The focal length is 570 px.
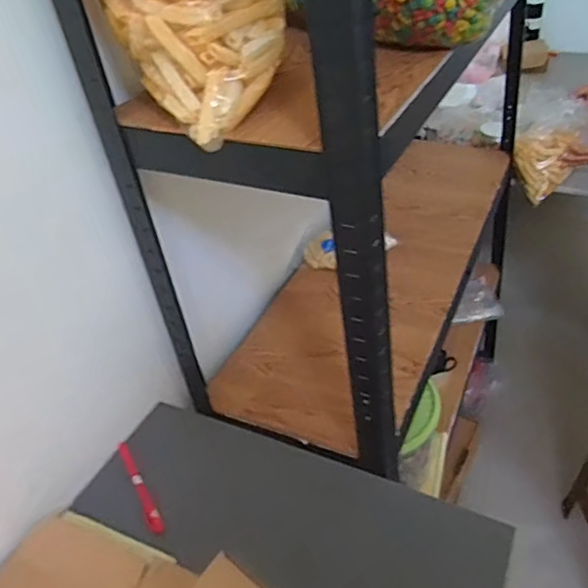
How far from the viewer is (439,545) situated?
26.11 inches

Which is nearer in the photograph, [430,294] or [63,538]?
[63,538]

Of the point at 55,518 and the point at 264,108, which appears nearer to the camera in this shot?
the point at 264,108

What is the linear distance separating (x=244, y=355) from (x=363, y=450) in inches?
11.85

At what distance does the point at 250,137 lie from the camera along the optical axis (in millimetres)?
513

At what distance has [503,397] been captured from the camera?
62.21 inches

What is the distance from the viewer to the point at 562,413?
1.61 metres

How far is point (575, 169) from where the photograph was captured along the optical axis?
125.1 cm

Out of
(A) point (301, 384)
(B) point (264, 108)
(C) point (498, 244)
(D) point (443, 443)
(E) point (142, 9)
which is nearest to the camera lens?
(E) point (142, 9)

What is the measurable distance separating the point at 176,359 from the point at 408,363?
331 millimetres

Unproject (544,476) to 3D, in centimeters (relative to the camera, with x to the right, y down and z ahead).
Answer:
(69.4, 49.5, 156.8)

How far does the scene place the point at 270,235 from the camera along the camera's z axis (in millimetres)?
1013

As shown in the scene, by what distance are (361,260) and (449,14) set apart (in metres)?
0.29

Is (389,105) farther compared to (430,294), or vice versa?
(430,294)

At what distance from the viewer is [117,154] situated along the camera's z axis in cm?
60.4

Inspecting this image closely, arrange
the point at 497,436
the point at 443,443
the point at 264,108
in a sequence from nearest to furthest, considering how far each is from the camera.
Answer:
the point at 264,108 < the point at 443,443 < the point at 497,436

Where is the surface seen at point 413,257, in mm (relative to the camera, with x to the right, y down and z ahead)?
(222, -69, 1024)

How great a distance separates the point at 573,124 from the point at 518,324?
105.8 centimetres

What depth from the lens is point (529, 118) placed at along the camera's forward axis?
125.8 centimetres

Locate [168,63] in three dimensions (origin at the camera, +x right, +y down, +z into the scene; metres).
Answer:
(-0.112, -0.210, 0.509)

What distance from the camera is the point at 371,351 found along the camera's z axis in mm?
625

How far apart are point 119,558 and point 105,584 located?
0.080 ft

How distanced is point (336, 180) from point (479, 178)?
852mm
